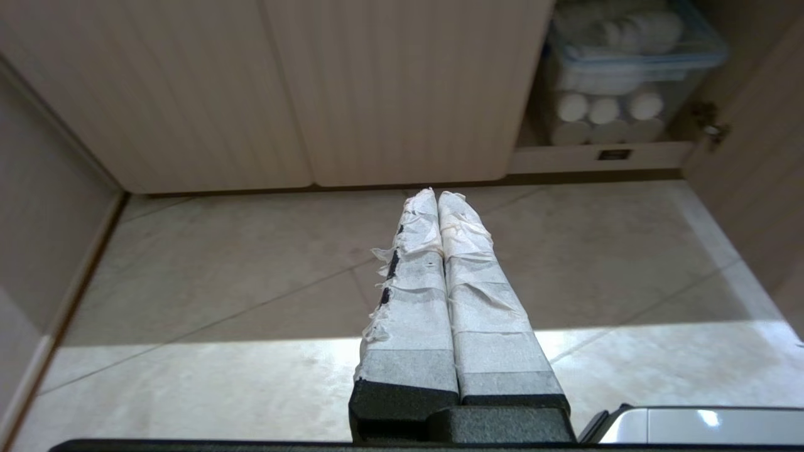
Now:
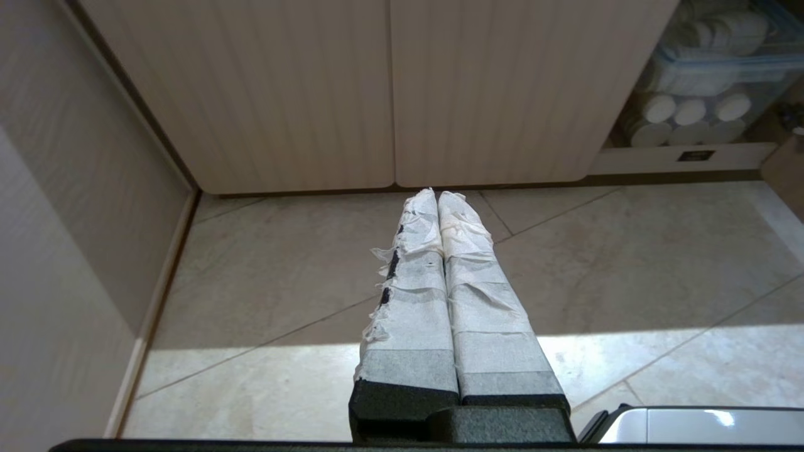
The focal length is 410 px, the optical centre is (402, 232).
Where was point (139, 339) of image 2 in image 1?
[46, 336]
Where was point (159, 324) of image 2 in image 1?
[71, 322]
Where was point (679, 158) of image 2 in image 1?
[599, 157]
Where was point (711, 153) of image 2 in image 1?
[629, 152]
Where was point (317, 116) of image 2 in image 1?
[220, 116]
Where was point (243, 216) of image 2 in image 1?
[169, 215]
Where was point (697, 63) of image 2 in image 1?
[598, 62]
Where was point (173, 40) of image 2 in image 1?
[58, 41]
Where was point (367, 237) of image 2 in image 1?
[287, 236]
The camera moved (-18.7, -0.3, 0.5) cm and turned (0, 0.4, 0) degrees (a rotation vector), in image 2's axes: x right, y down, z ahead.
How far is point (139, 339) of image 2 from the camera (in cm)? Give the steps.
Match in image 1: (46, 336)
Lens distortion: small
Corrected for the turn = (46, 336) rotated by (0, -0.4, 0) degrees = (41, 337)
Shift in x = 41 - 139 = -98 px
Pixels from centre = 41 - 402 = -361 px
Depth = (focal length × move right - pixels from centre × move ahead) / shift = (410 × (-18.7) - (-361) × 0.5) / (-98) = (-7667 - (-180.5)) / (-98) = -7486.5 / (-98) = 76.4 cm
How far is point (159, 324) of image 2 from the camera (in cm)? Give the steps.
Match in image 1: (71, 322)
Lens distortion: small
Corrected for the turn = (71, 322) rotated by (0, -0.4, 0) degrees = (66, 323)
Shift in x = 66 - 159 = -93 px
Pixels from centre = 66 - 402 = -336 px
Depth = (focal length × move right - pixels from centre × move ahead) / shift = (410 × (-18.7) - (-336) × 0.5) / (-93) = (-7667 - (-168)) / (-93) = -7499 / (-93) = 80.6 cm
